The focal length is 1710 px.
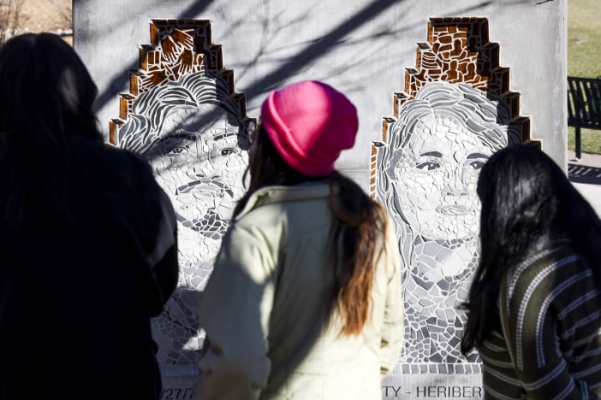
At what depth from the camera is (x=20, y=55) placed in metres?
4.29

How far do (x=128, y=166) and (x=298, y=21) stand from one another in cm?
415

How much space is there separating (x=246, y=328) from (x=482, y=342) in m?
1.09

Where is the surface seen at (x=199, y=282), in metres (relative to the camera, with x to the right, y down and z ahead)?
(-0.52, 0.42, 8.77)

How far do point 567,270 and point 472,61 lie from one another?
4.18 metres

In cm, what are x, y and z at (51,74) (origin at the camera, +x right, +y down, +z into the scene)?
(-62, -31, 428)

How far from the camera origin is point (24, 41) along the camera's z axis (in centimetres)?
432

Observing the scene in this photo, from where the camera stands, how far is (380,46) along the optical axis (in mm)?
8532

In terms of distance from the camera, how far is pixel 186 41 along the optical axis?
335 inches

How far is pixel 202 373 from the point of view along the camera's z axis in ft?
14.5

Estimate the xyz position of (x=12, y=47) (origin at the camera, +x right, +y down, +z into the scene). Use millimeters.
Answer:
(-728, -386, 4322)

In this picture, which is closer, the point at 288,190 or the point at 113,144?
the point at 288,190

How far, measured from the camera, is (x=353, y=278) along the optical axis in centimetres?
430

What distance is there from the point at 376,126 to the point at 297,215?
437cm

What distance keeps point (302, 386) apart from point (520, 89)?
4.47m

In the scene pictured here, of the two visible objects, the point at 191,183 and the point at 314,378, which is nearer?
the point at 314,378

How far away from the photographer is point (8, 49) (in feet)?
14.2

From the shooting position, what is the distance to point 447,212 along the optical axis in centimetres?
876

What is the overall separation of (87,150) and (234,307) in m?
0.61

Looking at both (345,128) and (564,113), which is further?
(564,113)

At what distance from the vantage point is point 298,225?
4.26 metres
